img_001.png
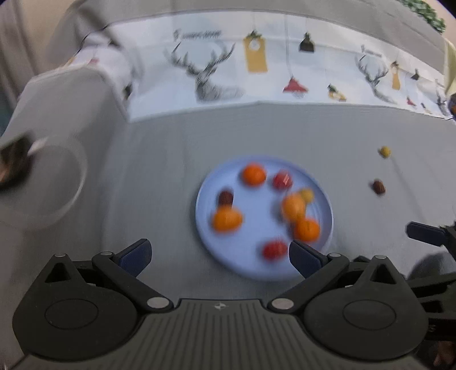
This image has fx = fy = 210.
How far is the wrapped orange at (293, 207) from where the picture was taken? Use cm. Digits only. 27.8
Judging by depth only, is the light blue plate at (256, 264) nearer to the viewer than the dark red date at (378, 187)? Yes
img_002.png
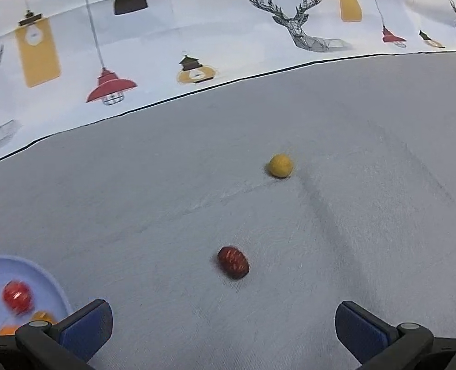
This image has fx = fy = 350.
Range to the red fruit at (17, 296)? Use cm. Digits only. 25.3
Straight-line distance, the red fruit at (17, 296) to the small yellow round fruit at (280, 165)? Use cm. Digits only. 29.9
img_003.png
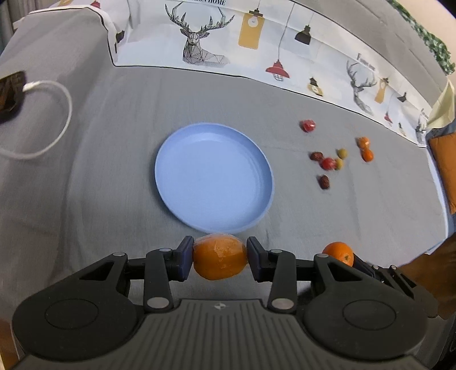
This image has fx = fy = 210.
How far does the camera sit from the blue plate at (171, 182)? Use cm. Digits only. 32.4
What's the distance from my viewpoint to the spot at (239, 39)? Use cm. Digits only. 48.5
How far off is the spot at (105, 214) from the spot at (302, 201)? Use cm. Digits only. 35.3
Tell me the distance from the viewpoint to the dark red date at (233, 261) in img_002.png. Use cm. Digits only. 29.2
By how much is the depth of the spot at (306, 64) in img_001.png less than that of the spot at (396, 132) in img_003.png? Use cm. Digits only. 17.5
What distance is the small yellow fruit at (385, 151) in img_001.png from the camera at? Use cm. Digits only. 38.6
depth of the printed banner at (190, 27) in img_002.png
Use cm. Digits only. 55.2
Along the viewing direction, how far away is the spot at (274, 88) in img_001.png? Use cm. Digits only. 52.0
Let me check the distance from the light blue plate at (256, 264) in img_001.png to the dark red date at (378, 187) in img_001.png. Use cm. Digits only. 28.4
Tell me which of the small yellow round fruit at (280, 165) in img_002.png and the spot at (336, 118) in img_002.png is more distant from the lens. spot at (336, 118) in img_002.png
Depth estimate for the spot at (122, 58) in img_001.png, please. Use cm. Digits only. 40.4
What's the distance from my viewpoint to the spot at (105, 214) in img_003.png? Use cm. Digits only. 28.3
